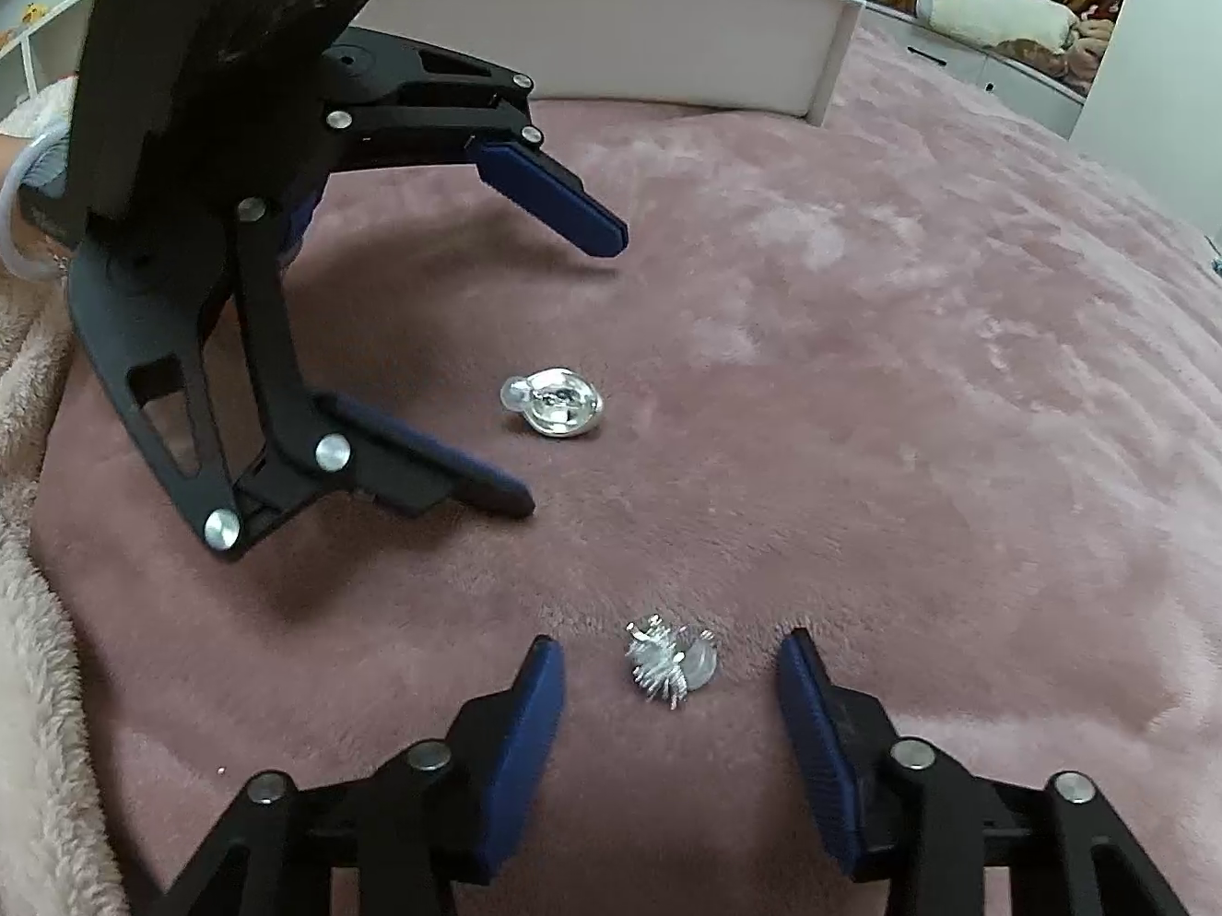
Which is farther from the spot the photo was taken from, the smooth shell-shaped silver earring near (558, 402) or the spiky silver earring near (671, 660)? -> The smooth shell-shaped silver earring
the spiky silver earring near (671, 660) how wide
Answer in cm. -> 1.9 centimetres
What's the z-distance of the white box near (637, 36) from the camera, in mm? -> 243 millimetres
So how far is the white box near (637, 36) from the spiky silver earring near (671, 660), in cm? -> 32.6 centimetres
